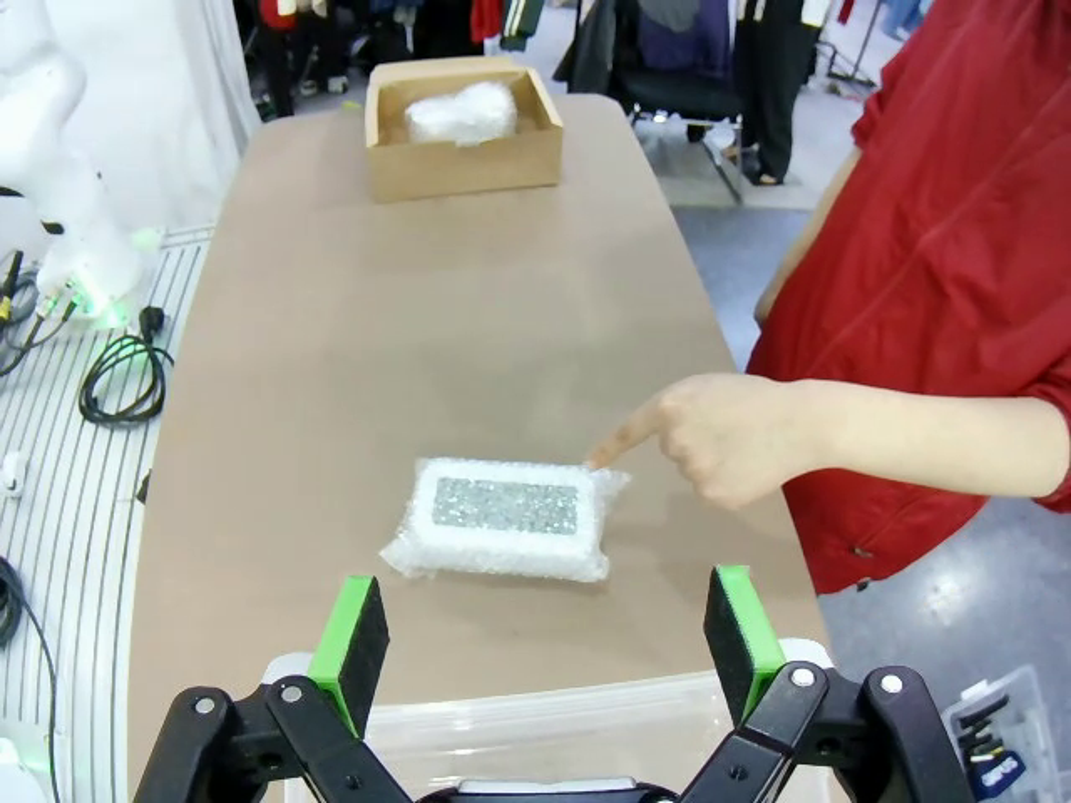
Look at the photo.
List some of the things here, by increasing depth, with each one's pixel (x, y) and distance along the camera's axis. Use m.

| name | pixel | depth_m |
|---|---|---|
| clear plastic bin | [661, 731] | 0.414 |
| white bubble-wrapped package | [462, 516] | 0.450 |
| brown cardboard box | [399, 169] | 0.698 |
| white bubble-wrapped package | [481, 112] | 0.757 |
| black chair | [702, 101] | 1.915 |

